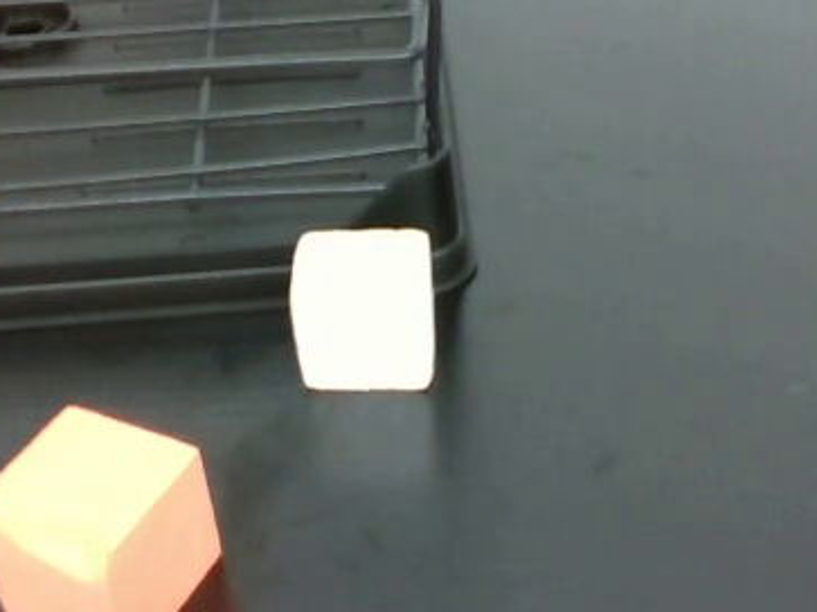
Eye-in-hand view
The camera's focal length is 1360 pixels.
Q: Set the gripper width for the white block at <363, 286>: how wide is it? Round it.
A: 4 cm
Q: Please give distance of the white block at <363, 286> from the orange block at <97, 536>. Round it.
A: 11 cm
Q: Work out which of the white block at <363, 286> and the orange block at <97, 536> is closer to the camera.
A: the orange block
